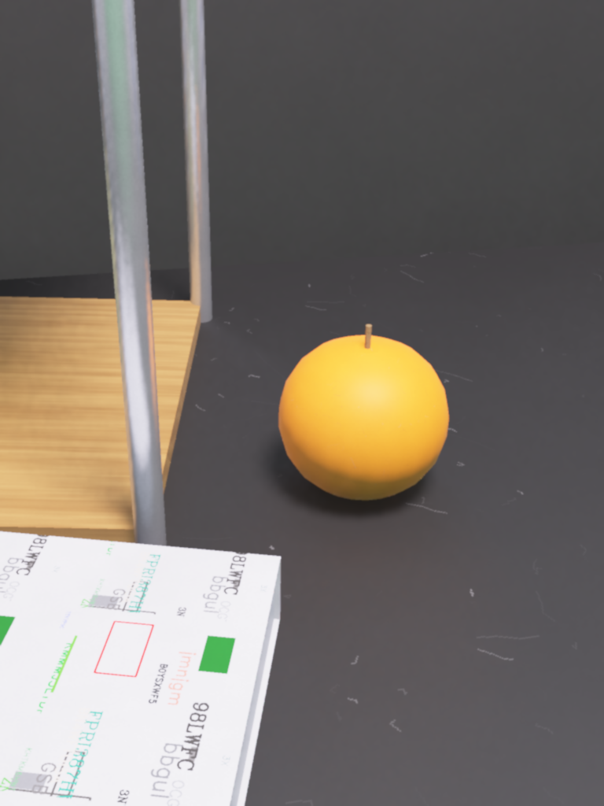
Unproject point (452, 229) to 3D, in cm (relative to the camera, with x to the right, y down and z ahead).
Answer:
(14.3, -16.4, 95.2)

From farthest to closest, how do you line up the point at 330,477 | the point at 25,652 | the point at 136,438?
the point at 330,477 > the point at 136,438 > the point at 25,652

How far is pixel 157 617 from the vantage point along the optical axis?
0.331m

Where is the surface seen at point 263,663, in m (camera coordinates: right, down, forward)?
(-0.013, 0.090, 0.346)

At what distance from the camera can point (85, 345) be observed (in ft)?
1.765

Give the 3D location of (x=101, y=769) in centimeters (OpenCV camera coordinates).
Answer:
(-5.6, 10.1, 27.8)

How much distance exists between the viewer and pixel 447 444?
48.1cm

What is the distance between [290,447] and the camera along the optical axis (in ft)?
1.384

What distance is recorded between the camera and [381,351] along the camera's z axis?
1.367ft

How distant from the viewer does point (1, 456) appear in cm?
44.4

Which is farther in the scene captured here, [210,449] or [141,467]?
[210,449]

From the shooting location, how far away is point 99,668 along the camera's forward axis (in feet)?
1.020

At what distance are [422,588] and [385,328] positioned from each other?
0.747 ft

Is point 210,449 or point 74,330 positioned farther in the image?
point 74,330

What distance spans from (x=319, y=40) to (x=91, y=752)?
688 millimetres

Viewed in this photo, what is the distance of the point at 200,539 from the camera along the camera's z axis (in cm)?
41.5

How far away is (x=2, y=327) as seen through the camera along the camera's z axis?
555mm

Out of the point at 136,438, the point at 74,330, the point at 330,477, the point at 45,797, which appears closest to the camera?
the point at 45,797

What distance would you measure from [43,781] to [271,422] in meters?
0.246

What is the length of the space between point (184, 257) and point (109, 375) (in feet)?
1.370

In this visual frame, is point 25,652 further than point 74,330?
No

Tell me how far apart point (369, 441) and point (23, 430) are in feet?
0.548

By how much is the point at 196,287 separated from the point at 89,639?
29.3cm
